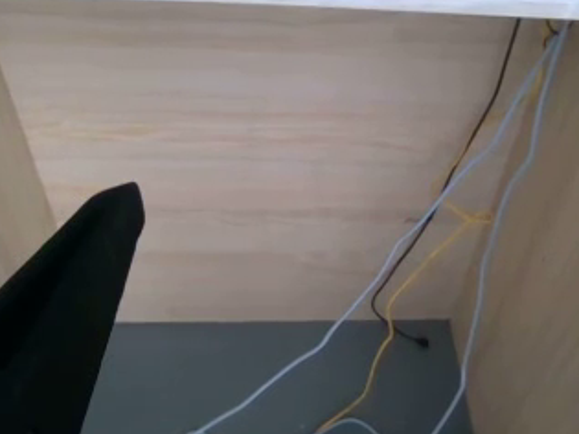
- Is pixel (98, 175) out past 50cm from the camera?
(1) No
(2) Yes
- 2
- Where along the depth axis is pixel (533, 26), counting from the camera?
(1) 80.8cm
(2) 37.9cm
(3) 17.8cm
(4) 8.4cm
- 1
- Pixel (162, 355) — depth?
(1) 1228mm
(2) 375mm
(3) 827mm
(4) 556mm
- 1
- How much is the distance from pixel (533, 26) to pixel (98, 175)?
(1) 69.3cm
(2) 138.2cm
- 1
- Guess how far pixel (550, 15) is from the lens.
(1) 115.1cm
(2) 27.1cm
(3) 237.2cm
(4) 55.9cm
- 2
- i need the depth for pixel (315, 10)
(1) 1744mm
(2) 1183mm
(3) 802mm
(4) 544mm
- 3
